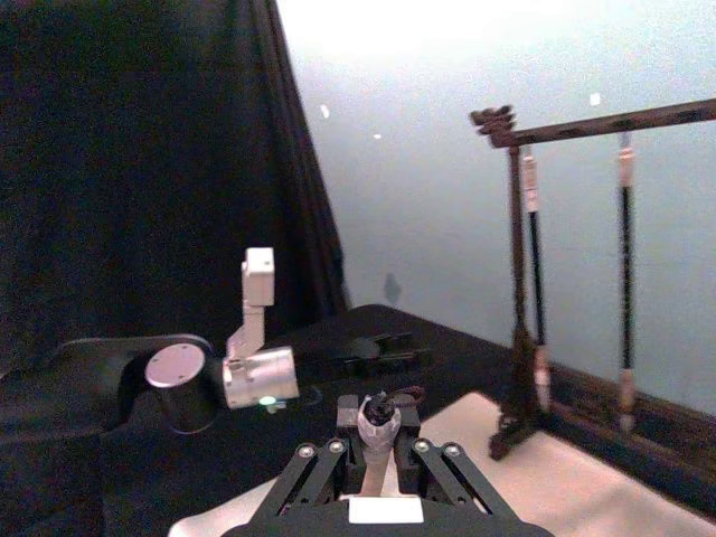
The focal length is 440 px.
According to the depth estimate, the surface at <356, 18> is 80.5 cm from the camera.
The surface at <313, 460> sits 13.0 cm from the camera.
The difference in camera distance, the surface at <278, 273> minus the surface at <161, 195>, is 17.6 cm.
